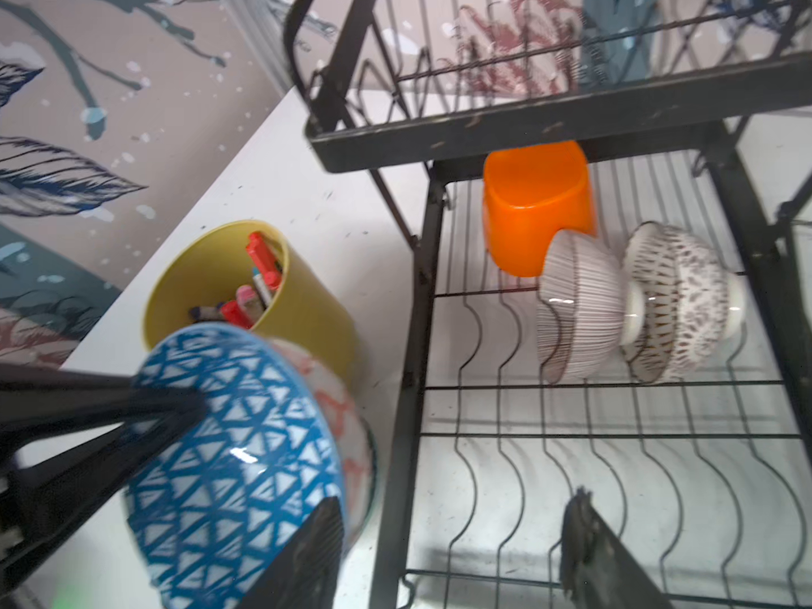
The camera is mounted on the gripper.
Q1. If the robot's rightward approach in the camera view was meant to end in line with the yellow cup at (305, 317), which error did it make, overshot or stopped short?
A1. overshot

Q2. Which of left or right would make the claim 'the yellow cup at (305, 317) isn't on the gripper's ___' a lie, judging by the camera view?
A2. left

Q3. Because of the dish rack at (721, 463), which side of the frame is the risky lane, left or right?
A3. right

